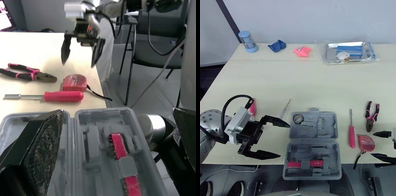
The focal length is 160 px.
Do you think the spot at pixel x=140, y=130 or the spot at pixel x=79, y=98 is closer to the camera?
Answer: spot at pixel x=140, y=130
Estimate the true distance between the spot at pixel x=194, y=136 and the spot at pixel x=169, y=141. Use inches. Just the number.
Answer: 10.6
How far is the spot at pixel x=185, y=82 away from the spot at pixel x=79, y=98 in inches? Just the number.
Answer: 8.4
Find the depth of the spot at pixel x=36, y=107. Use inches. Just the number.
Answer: 13.3
